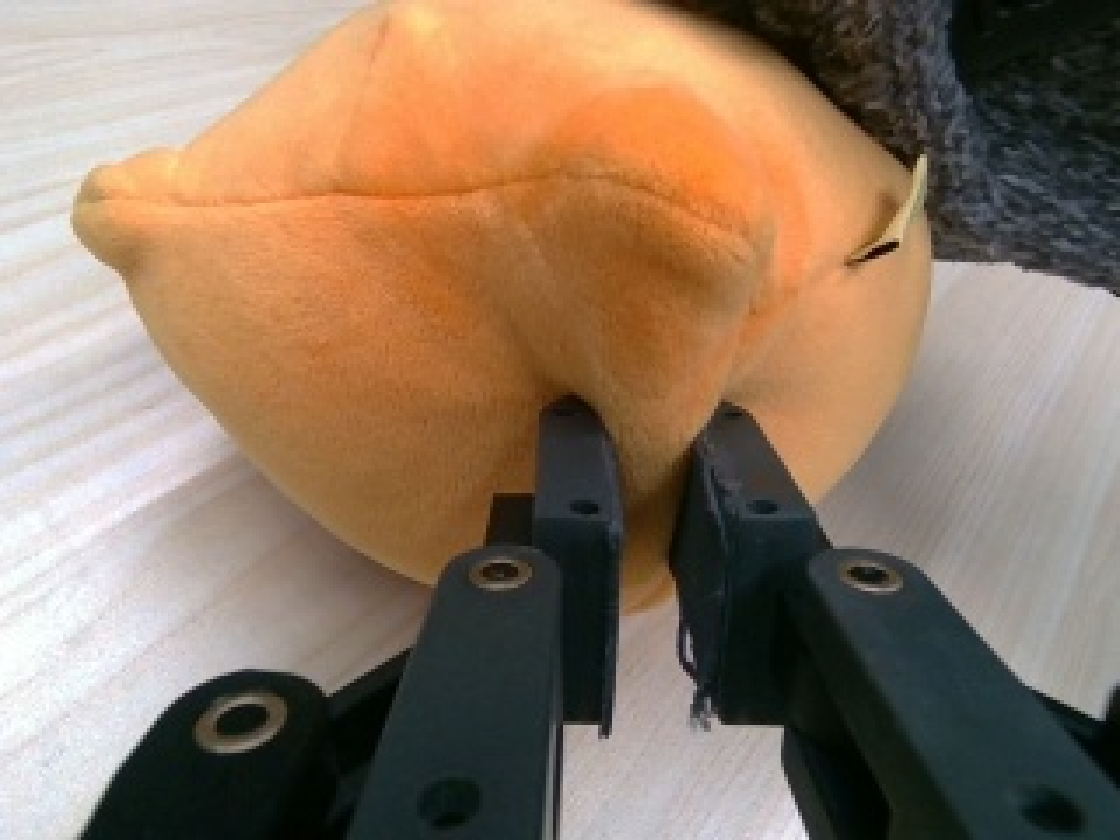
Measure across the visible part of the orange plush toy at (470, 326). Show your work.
Physical size ≈ 9.7 cm
Edge pixels: (255, 465), (823, 99)
Size in the image = √((823 - 255)² + (465 - 99)²) = 676 px
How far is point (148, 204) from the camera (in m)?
0.104
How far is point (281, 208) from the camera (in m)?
0.097
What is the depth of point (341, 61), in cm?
10.1
